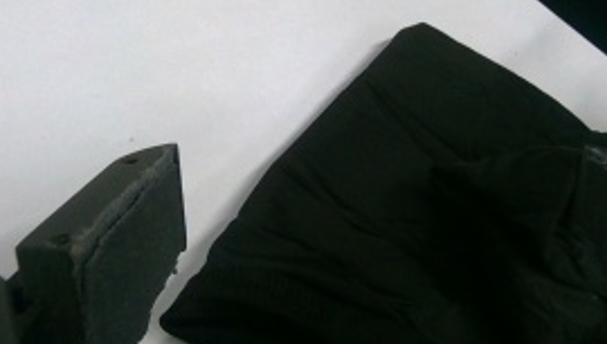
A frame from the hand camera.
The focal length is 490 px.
1. Which one is more distant from the lens: point (x=91, y=104) or point (x=547, y=113)?
Of point (x=91, y=104) and point (x=547, y=113), the camera is farther from point (x=547, y=113).
2. Which is at a greater distance from the camera, point (x=522, y=32) or point (x=212, y=320)?
Looking at point (x=522, y=32) and point (x=212, y=320), the one further back is point (x=522, y=32).
3. camera to point (x=594, y=338) distance pls
I need it in inches. Round it.
Looking through the camera, point (x=594, y=338) is about 7 inches away.
4. Compute the depth of point (x=171, y=43) in camera coordinates. I need it in inches. Round it.
From the viewpoint of this photo, point (x=171, y=43) is 8 inches away.
5. Camera distance of point (x=408, y=73) in inches? Round it.
The estimated depth of point (x=408, y=73) from the camera is 10 inches.
